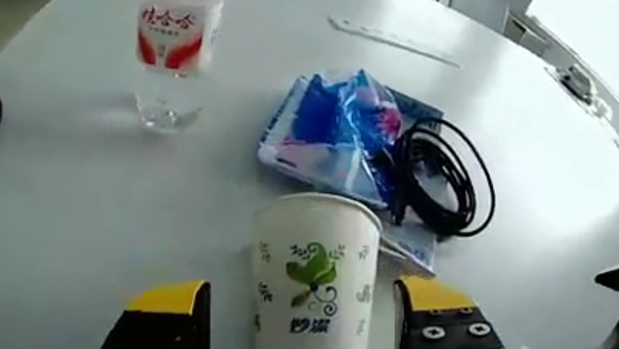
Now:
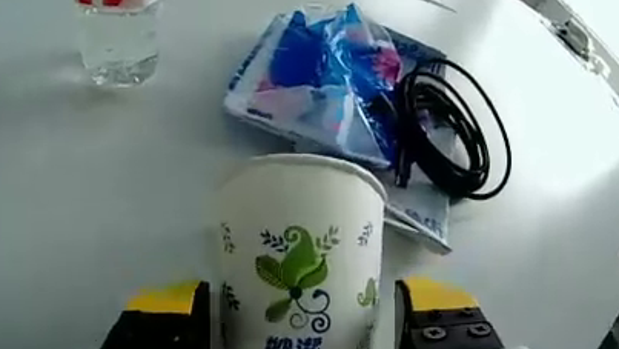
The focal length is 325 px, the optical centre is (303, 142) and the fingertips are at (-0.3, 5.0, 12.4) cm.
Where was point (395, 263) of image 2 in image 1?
[388, 284]
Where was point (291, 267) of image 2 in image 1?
[311, 270]
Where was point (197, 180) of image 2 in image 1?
[229, 211]
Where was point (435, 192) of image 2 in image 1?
[425, 230]
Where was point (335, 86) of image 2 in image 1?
[346, 144]
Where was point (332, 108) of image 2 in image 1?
[342, 160]
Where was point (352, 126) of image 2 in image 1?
[357, 175]
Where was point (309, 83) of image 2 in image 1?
[325, 141]
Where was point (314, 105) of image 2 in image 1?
[328, 157]
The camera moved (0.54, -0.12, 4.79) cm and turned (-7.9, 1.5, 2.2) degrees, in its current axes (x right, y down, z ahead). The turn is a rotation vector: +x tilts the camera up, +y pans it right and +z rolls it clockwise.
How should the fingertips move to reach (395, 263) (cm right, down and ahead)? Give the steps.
In image 1: (388, 284)
Lens distortion: too large to triangulate
Depth ≈ 16.8 cm
Right of the camera ≈ 5.2 cm
Down from the camera ≈ 6.8 cm
From the fingertips = (right, down, depth) - fingertips = (5.2, 6.8, 16.8) - (-0.3, 5.0, 12.4) = (5.5, 1.8, 4.4) cm
Between the fingers? no
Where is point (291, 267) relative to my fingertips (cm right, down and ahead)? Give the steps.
In image 1: (311, 270)
Lens distortion: too large to triangulate
Depth ≈ 9.3 cm
Right of the camera ≈ -0.3 cm
Down from the camera ≈ 3.8 cm
From the fingertips = (right, down, depth) - fingertips = (-0.3, 3.8, 9.3) - (-0.3, 5.0, 12.4) = (0.0, -1.2, -3.1) cm
Between the fingers? maybe
